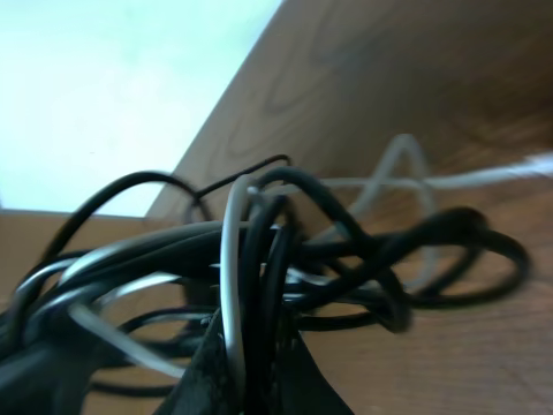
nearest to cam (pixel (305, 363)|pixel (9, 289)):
Pixel (305, 363)
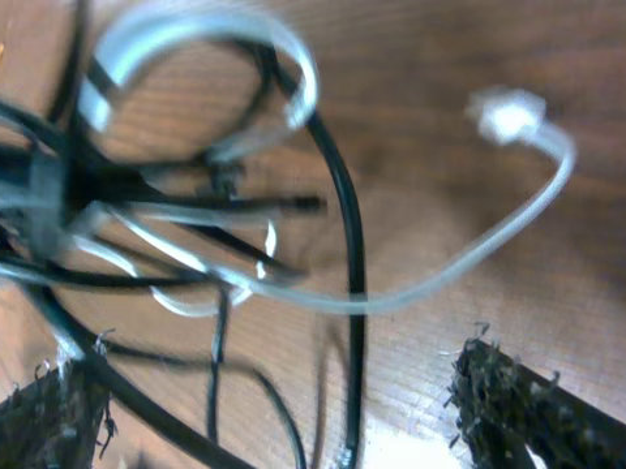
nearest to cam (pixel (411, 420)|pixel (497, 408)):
Pixel (497, 408)
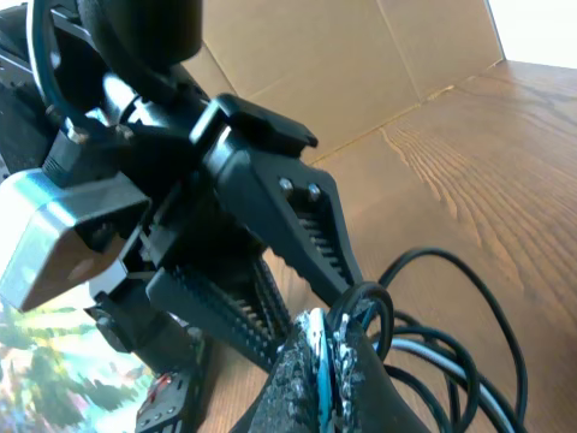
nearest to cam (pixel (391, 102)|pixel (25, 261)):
Pixel (25, 261)
